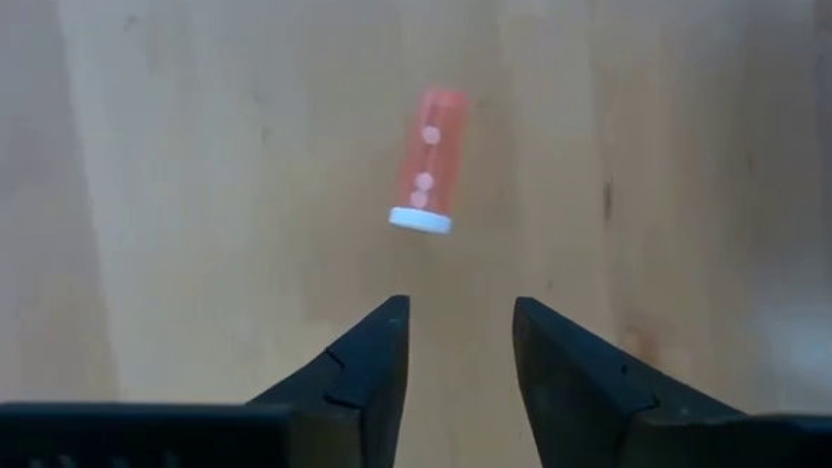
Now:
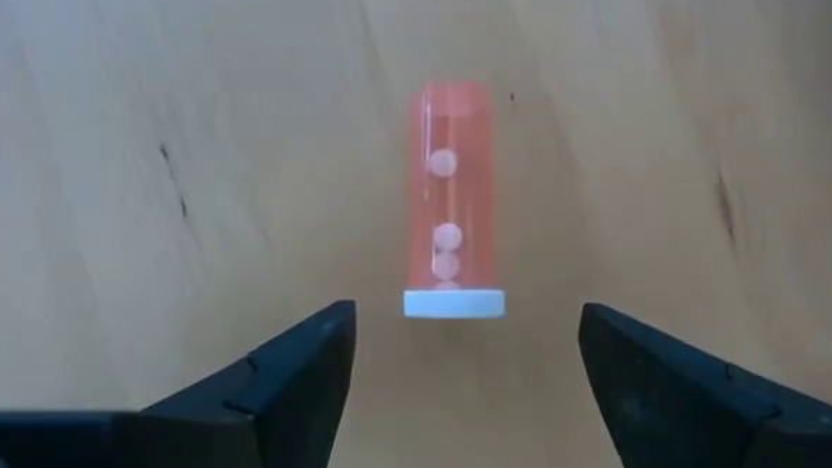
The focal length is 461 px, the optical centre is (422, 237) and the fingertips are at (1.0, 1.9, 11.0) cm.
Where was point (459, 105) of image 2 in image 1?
[450, 101]
